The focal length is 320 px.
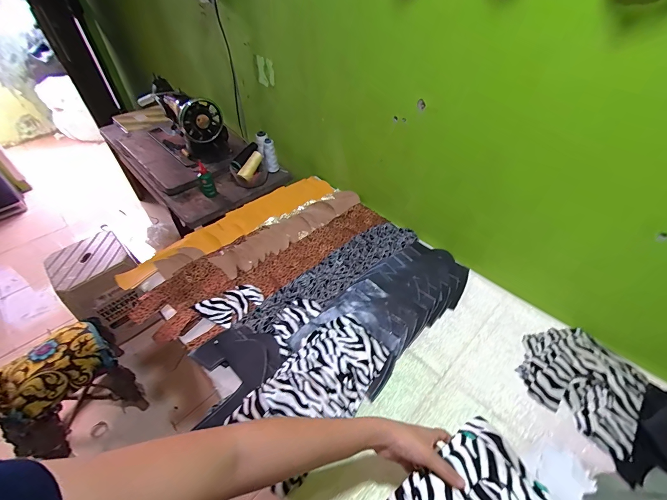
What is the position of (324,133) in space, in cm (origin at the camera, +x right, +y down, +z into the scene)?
(-2.8, -36.4, 99.3)

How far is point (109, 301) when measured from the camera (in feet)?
4.462

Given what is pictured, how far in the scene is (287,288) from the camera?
0.745 m

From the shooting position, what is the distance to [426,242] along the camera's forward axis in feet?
2.799

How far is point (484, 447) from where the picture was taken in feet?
1.403

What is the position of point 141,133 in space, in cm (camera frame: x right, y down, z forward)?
(-82.7, -50.3, 136.9)

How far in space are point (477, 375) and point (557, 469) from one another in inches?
6.74

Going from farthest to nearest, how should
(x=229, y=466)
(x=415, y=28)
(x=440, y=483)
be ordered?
1. (x=415, y=28)
2. (x=440, y=483)
3. (x=229, y=466)

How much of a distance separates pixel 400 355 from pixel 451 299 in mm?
188

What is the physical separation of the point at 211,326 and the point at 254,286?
0.421 feet

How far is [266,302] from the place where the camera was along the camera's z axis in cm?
72.3

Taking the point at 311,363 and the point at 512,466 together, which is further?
the point at 311,363

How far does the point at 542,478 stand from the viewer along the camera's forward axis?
1.568 feet

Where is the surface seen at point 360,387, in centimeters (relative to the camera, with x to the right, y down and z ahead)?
(5.0, 25.3, 58.4)

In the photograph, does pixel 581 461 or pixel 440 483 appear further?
pixel 581 461

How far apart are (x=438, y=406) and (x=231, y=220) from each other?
0.693 m

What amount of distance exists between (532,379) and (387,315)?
288mm

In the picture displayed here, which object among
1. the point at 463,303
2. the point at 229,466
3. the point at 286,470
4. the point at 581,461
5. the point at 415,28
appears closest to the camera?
the point at 229,466

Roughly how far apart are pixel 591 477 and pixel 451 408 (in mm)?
210

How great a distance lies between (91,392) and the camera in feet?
4.139

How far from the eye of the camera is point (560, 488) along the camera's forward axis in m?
0.468

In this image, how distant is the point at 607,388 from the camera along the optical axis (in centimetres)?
56.0

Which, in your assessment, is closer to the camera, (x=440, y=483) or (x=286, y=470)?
(x=286, y=470)
